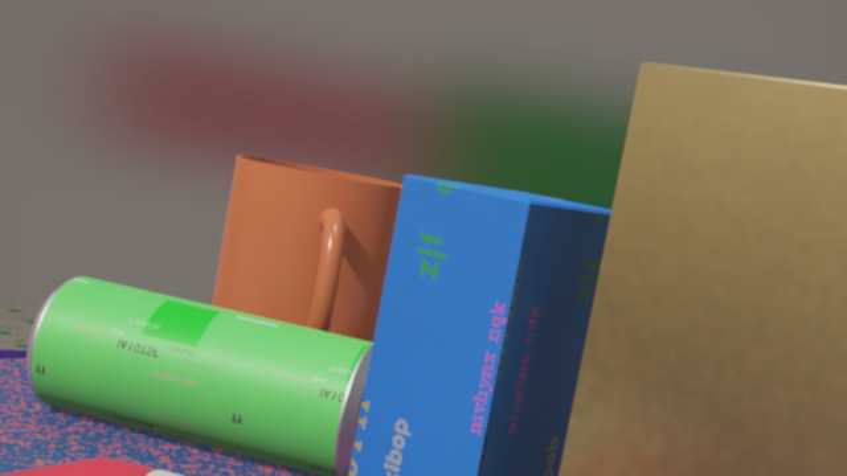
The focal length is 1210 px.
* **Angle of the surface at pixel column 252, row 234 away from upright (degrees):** 0°
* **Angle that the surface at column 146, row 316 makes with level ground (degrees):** 40°
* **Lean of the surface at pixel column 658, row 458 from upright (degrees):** 0°
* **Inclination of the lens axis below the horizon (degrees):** 4°
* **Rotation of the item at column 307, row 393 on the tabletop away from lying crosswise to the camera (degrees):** 14°
